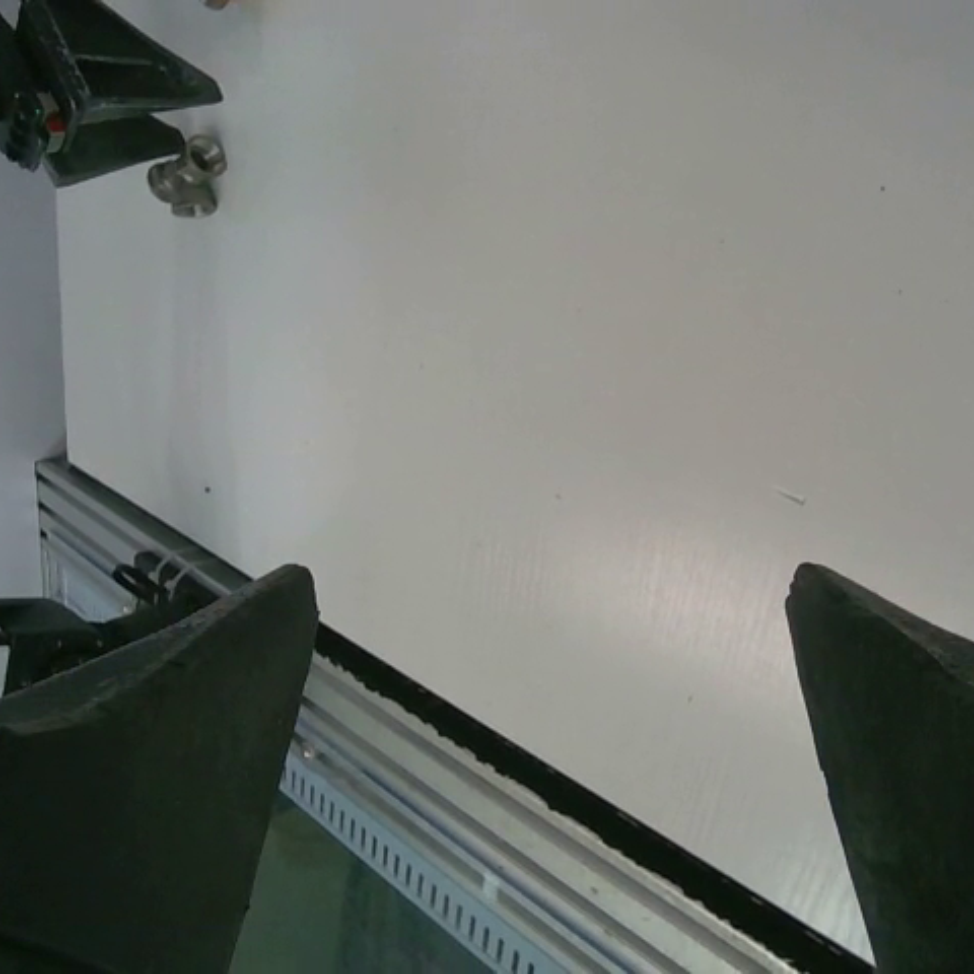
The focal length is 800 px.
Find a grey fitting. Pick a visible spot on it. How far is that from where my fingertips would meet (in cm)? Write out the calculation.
Where the fingertips would meet: at (550, 576), depth ≈ 14.9 cm
Grey fitting: at (181, 181), depth ≈ 48.9 cm
Forward = object depth − fingertip depth = 48.9 − 14.9 = 34.0 cm
Right of the fingertips ≈ -23.4 cm
Down from the fingertips ≈ -20.7 cm
Total distance = √(forward² + right² + down²) = √(34.0² + (-23.4)² + (-20.7)²) = 46.2 cm
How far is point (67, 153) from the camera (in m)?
0.46
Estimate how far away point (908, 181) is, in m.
0.27
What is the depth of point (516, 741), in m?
0.42
